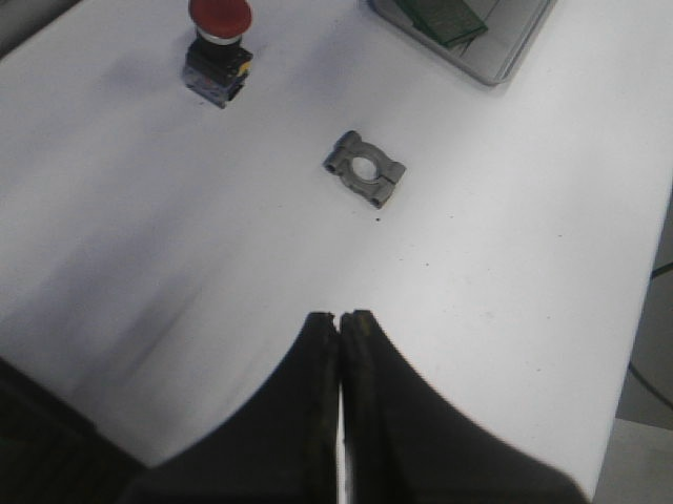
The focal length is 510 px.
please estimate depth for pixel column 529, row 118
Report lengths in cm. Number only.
46.4
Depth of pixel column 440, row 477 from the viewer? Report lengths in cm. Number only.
5.7
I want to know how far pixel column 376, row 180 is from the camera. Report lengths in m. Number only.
0.383
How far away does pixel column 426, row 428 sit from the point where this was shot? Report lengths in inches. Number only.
2.8
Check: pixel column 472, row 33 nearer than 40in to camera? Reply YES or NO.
YES
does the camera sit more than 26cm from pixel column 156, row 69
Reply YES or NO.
YES
